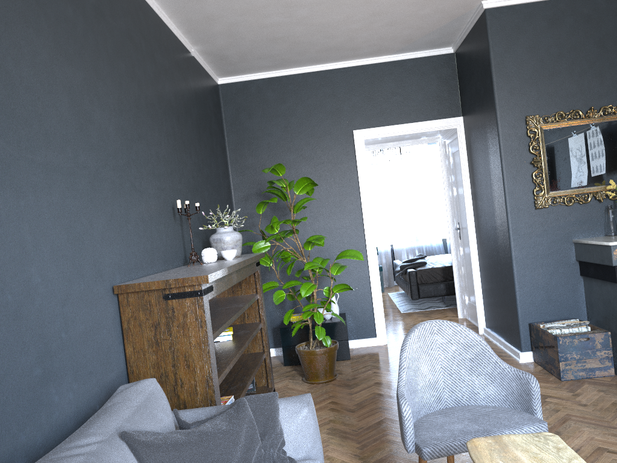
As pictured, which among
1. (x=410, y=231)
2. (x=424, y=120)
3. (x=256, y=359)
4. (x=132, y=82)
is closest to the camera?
(x=132, y=82)

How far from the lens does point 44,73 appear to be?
2.13 m

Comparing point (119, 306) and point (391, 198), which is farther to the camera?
point (391, 198)

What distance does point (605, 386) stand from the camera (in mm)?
3686

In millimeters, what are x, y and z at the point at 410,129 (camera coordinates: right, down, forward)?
(1062, -1150, 5554)

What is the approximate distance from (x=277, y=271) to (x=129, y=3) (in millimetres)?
3149

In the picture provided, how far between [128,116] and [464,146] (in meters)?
3.66

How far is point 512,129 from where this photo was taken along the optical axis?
4.43 m

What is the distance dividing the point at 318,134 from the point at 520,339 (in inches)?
111

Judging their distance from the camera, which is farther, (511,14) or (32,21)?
(511,14)

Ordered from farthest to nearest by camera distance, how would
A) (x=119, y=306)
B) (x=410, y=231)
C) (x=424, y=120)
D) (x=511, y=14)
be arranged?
1. (x=410, y=231)
2. (x=424, y=120)
3. (x=511, y=14)
4. (x=119, y=306)

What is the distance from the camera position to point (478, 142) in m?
5.05

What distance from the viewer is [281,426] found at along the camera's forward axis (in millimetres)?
2161

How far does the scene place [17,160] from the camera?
1.88m

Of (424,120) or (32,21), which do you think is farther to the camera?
(424,120)

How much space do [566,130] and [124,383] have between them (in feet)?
12.6

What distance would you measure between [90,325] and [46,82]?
101 cm

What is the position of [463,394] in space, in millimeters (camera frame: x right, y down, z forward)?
(738, 737, 2551)

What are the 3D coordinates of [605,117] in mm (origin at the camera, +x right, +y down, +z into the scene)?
(2422, -995, 4351)

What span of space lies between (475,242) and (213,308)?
3.05 m

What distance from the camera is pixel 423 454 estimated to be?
2143 millimetres

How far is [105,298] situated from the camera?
95.9 inches

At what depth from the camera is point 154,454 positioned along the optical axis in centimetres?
166
